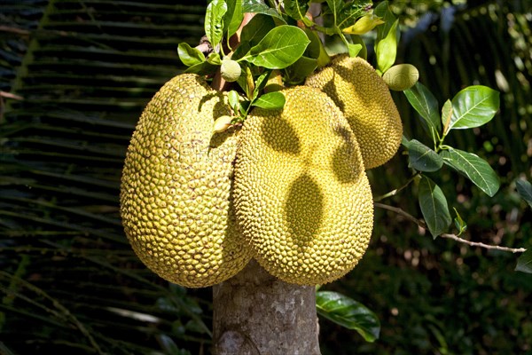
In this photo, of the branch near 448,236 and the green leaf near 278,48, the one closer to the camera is the green leaf.
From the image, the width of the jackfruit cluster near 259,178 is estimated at 53 centimeters.
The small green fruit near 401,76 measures 5 centimeters across.
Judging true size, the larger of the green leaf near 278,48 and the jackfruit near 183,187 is the jackfruit.
